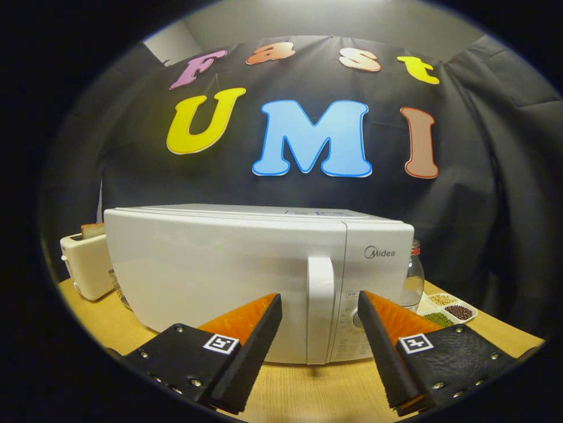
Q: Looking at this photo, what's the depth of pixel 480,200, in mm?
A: 384 mm
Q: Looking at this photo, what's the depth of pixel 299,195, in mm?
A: 520 mm
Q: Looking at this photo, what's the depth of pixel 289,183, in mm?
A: 524 mm
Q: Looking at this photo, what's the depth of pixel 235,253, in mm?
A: 174 mm
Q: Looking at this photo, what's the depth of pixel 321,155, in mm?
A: 506 mm
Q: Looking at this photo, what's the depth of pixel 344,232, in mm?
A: 152 mm
